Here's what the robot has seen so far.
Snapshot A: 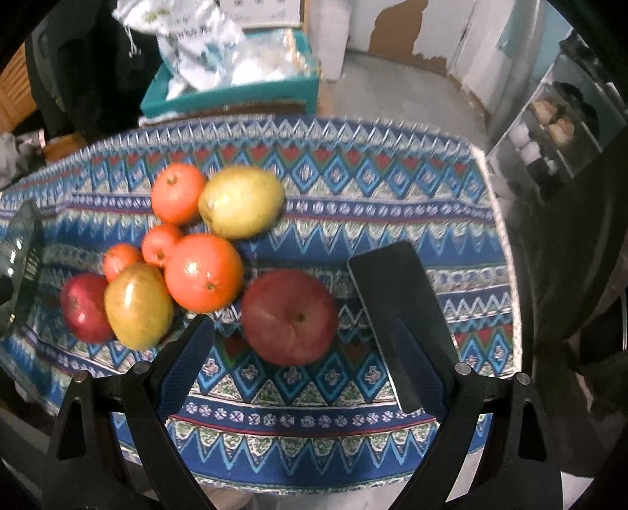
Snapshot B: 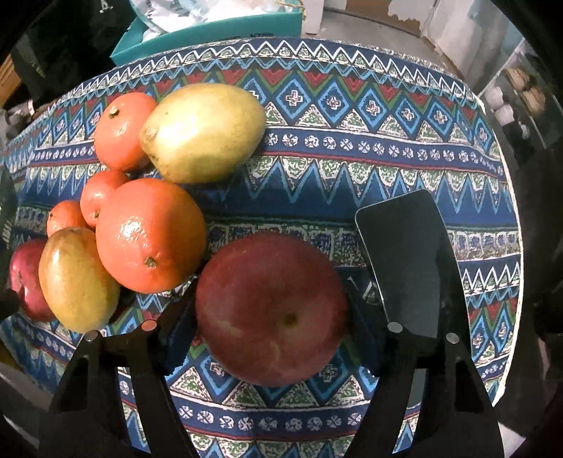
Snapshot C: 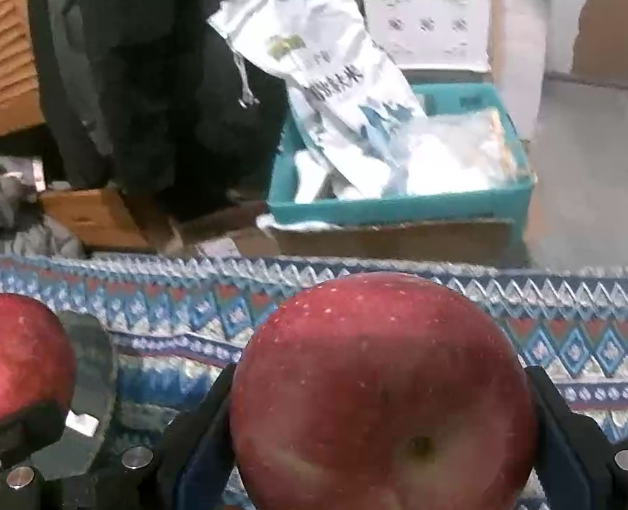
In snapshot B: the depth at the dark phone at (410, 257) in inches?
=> 5.0 inches
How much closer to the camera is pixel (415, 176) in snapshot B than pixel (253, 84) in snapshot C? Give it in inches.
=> 16.9 inches
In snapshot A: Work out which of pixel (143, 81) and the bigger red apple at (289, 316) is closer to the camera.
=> The bigger red apple at (289, 316)
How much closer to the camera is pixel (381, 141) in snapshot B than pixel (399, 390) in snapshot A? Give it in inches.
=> 0.9 inches
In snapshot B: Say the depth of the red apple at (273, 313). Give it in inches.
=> 3.0 inches
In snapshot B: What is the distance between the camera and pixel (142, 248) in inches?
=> 3.5 inches
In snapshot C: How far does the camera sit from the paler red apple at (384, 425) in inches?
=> 2.9 inches
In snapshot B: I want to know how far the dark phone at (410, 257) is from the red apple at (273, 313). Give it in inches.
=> 4.2 inches
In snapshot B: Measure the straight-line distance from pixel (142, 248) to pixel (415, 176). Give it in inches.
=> 7.6 inches
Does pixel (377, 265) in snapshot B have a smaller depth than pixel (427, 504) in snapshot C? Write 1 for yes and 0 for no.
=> 0
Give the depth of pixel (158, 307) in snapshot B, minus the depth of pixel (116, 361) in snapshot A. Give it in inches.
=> -1.7 inches
